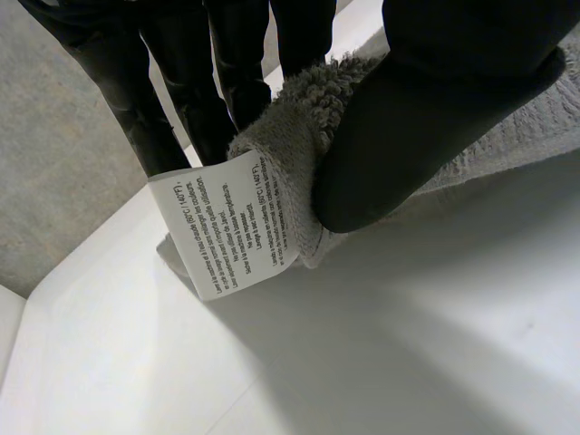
distance camera to the surface at x=60, y=310 (cm): 47.7
depth of the surface at x=103, y=238 (cm): 58.3
the surface at x=115, y=155 depth from viewpoint (cm): 62.4
true distance the surface at x=103, y=238 to the surface at x=28, y=374 (cm): 23.6
camera depth of the surface at x=28, y=374 (cm): 39.6
